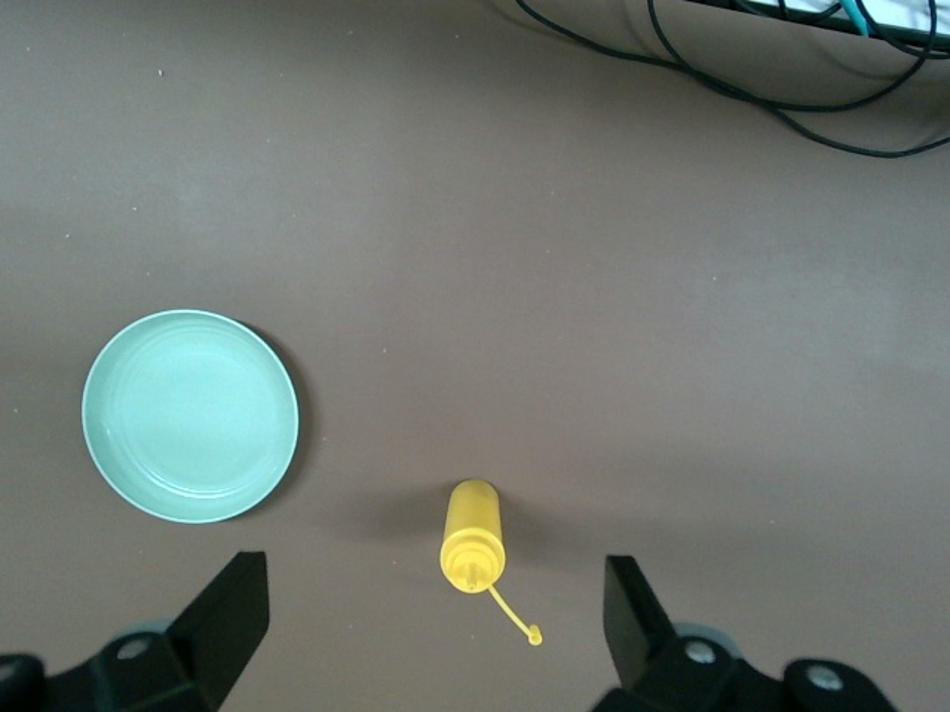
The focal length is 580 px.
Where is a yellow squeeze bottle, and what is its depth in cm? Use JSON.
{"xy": [472, 549], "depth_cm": 41.2}
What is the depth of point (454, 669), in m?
0.569
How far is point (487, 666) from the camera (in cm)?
56.9
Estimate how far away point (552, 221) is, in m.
0.532
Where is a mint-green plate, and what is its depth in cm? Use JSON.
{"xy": [189, 401], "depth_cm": 54.0}
